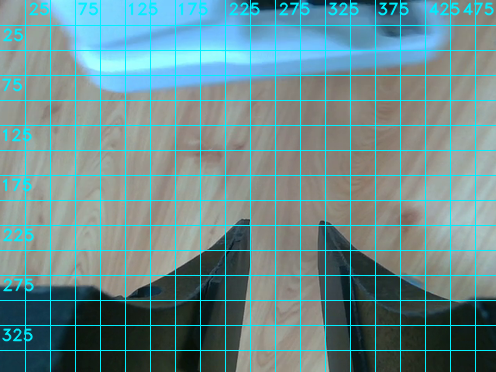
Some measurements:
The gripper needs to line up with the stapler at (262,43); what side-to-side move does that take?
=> Maybe 5 mm left.
